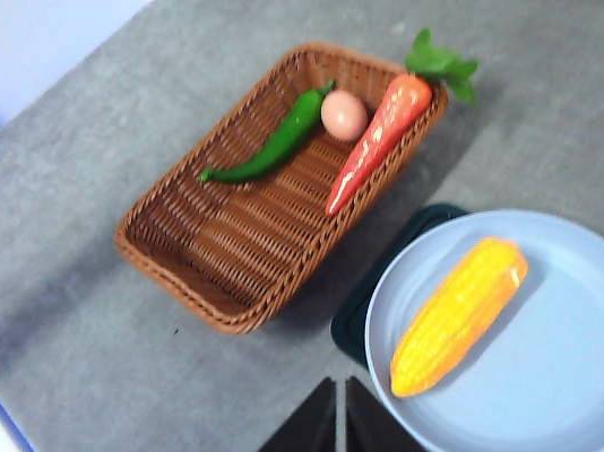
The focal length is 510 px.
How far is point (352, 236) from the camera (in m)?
0.472
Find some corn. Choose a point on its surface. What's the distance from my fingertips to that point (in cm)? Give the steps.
Where the fingertips would meet: at (342, 391), depth ≈ 12.3 cm
Corn: at (466, 304), depth ≈ 35.1 cm
Forward = object depth − fingertip depth = 35.1 − 12.3 = 22.8 cm
Right of the fingertips ≈ 8.7 cm
Down from the fingertips ≈ -0.6 cm
Straight-line distance = √(forward² + right² + down²) = √(22.8² + 8.7² + (-0.6)²) = 24.4 cm
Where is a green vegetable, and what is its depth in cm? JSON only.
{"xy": [298, 124], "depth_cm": 51.1}
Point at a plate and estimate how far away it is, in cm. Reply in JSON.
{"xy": [561, 377], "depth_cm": 35.4}
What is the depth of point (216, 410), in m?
0.418
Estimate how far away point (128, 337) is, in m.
0.479
